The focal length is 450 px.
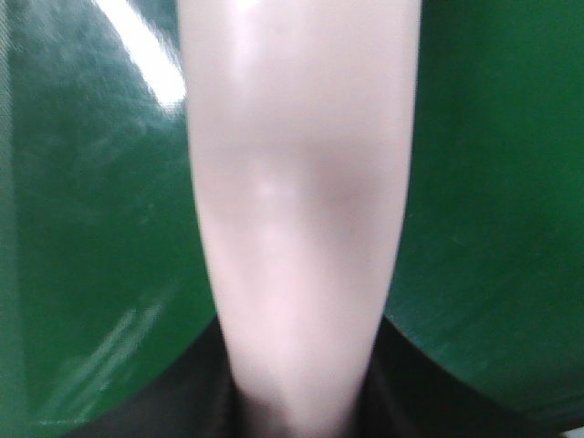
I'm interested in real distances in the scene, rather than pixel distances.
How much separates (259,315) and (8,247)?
0.168 metres

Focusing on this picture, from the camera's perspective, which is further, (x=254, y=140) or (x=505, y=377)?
(x=505, y=377)

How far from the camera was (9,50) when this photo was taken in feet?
0.583

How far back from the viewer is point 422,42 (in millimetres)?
171

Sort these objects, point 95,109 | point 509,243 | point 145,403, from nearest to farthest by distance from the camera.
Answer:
point 145,403
point 95,109
point 509,243

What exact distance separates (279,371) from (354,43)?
0.192ft

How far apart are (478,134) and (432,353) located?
0.342 feet

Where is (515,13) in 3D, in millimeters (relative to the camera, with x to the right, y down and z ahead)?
(83, -73, 172)

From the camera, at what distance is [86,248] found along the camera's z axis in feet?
0.643

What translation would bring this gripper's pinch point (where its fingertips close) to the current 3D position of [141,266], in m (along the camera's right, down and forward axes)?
(-0.068, -0.003, 0.078)

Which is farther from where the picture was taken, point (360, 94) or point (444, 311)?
point (444, 311)

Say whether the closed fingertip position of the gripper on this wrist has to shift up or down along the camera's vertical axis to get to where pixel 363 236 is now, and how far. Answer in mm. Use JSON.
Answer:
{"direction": "up", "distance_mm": 24}

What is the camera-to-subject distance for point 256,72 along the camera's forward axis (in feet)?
0.236

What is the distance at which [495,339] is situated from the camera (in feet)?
0.696

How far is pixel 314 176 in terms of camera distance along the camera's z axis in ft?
0.249

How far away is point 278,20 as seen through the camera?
6.9 cm

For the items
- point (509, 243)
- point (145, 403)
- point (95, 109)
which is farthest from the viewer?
point (509, 243)

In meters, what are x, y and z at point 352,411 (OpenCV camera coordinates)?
(0.011, 0.040, 0.088)

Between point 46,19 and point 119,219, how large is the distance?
81 mm

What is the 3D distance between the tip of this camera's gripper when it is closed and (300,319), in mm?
41

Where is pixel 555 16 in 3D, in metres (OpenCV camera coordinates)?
(0.098, -0.071, 0.172)

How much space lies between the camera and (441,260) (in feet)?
0.659

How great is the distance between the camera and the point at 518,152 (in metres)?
0.188

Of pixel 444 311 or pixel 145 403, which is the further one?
pixel 444 311

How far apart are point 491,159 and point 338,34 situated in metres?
0.139

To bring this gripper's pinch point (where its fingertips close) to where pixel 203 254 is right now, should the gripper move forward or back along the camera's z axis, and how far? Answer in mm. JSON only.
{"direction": "forward", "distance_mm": 75}

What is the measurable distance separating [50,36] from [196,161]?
0.421 ft
